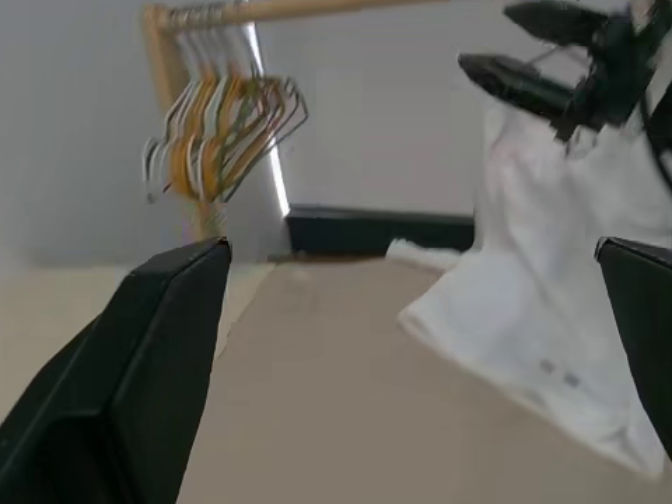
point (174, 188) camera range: 577 millimeters
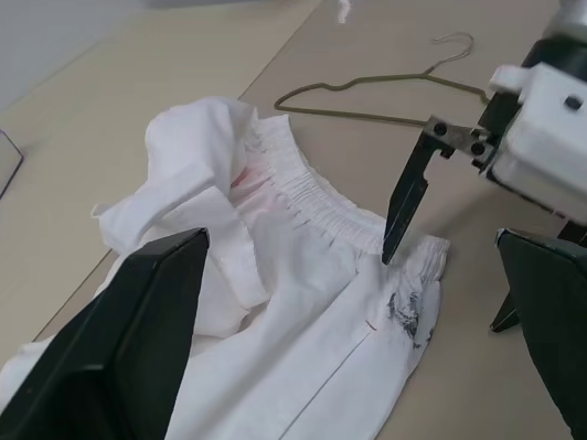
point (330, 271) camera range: 281 millimeters
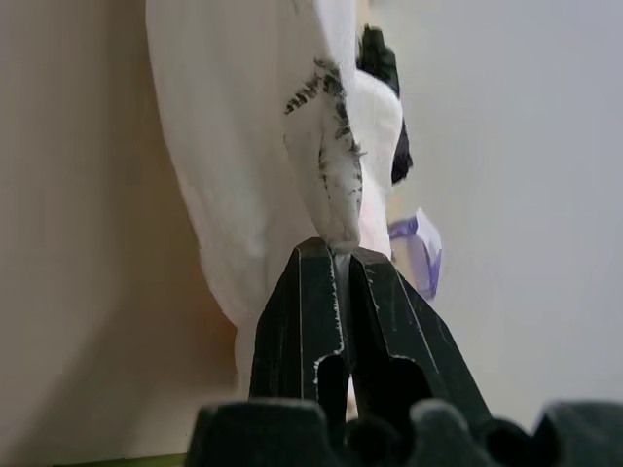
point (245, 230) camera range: 110 millimeters
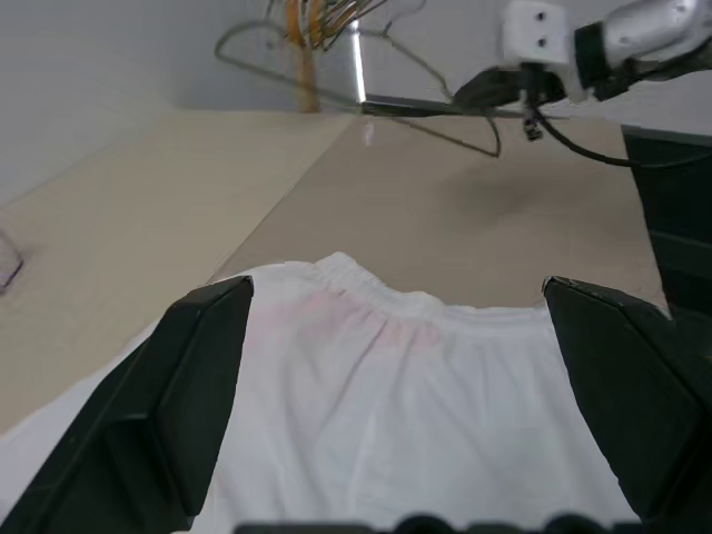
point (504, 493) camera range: 230 millimeters
